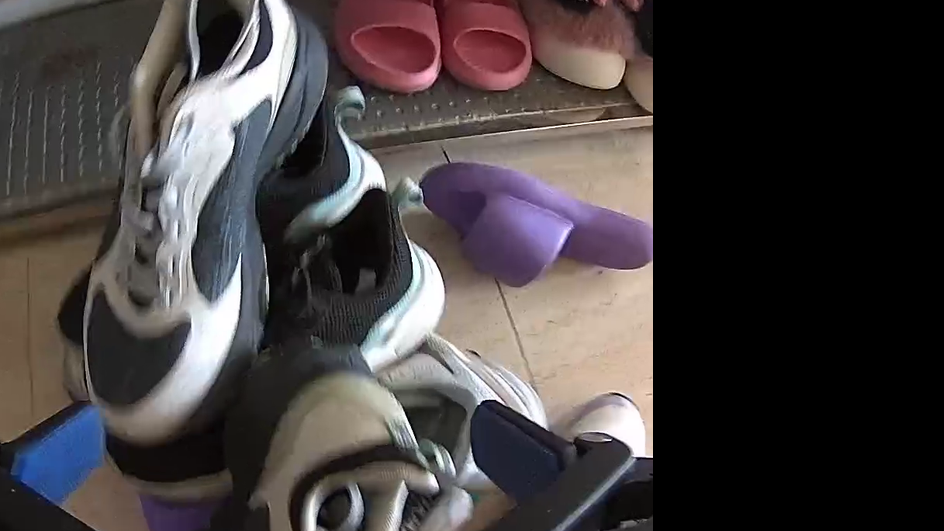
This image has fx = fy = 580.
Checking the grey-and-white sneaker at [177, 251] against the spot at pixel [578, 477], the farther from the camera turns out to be the grey-and-white sneaker at [177, 251].
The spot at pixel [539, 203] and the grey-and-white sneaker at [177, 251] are 31.7 centimeters apart.
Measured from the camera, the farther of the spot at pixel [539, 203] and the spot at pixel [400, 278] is the spot at pixel [539, 203].
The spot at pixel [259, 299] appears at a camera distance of 30.3 centimeters.
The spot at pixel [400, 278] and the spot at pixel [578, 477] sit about 25.4 centimeters from each other.
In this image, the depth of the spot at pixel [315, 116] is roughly 34.0 centimeters.
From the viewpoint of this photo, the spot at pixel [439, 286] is 35.4 centimeters away.
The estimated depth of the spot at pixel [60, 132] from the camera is 48.3 centimeters.
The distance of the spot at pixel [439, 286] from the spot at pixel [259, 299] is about 11.7 centimeters.
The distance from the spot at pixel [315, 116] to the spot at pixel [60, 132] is 28.1 centimeters.
